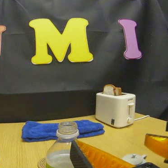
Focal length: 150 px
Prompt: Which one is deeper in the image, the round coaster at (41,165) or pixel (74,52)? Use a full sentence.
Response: Out of pixel (74,52) and the round coaster at (41,165), the one further from the camera is pixel (74,52).

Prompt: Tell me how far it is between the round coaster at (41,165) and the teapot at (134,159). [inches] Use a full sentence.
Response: From the round coaster at (41,165) to the teapot at (134,159) it is 9.9 inches.

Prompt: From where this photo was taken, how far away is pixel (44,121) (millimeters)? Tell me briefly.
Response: The distance between the lens and pixel (44,121) is 680 millimeters.

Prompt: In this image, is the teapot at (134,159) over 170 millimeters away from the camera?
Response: yes

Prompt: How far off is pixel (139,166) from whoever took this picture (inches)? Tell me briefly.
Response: Along the camera's viewing axis, pixel (139,166) is 3.5 inches out.

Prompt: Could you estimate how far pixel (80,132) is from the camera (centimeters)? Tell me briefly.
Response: The camera sees pixel (80,132) at a depth of 51.6 centimeters.

